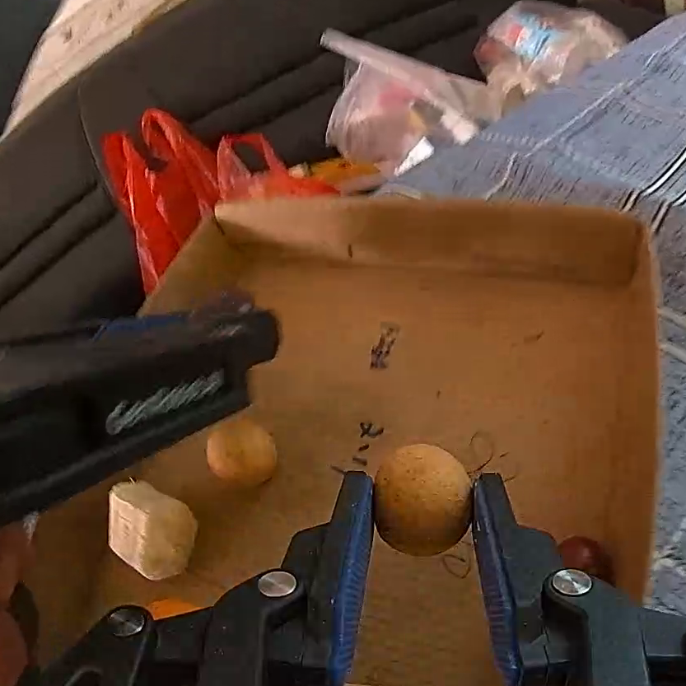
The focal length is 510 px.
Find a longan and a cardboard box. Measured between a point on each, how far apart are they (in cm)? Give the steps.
Longan: at (424, 511), depth ≈ 10.8 cm
Cardboard box: at (650, 417), depth ≈ 13.2 cm
Offset across the image ≈ 6.6 cm
Depth offset = 13.2 − 10.8 = 2.4 cm
Distance = √(offset across the image² + depth offset²) = √(6.6² + 2.4²) = 7.0 cm
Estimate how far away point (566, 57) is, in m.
0.657
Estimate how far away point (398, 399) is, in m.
0.189
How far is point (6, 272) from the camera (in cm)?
81.0
